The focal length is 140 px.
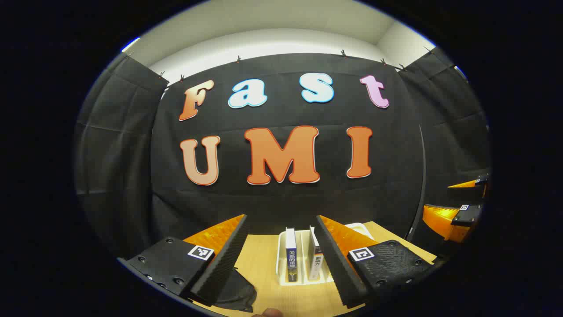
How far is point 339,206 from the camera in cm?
69.9

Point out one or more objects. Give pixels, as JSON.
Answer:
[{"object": "white bookshelf", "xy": [281, 259]}, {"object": "black schoolbag", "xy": [238, 294]}]

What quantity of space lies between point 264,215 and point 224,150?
46.9cm

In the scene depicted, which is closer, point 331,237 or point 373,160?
point 331,237

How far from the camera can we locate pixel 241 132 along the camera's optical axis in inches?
28.19

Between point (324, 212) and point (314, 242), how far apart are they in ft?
1.32

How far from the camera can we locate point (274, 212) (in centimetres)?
73.1

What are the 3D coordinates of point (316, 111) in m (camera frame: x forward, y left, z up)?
(0.681, -0.190, 0.298)

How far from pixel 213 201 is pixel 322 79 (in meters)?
1.06

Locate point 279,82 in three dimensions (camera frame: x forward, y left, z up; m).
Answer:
(0.697, 0.003, 0.515)

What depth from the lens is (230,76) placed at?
0.73m

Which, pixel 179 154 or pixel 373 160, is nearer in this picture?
pixel 373 160

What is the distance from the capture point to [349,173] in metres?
0.68

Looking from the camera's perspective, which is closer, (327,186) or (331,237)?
(331,237)

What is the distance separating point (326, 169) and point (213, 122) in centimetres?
70.1

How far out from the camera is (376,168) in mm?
636

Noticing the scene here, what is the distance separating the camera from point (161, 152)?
2.567 ft

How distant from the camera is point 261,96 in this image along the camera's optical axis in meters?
0.71
